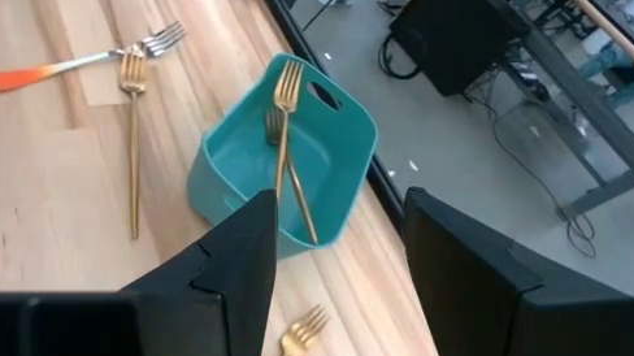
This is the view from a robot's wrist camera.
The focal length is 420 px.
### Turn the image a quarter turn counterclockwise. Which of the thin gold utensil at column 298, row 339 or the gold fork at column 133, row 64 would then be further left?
the gold fork

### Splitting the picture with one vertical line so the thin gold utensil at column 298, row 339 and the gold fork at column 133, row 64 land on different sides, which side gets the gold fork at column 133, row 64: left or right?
left

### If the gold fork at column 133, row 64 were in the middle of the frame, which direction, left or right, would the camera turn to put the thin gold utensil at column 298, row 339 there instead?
right

